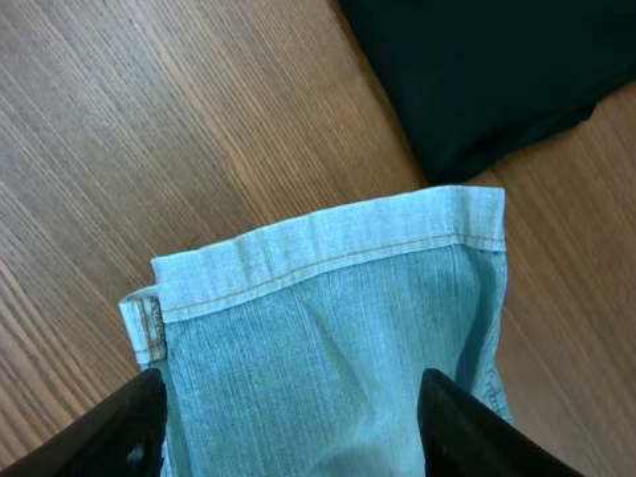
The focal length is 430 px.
> Forward distance along the gripper's axis, fingertips to the denim shorts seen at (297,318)? No need to be exact. Write numbers in words.
twelve centimetres
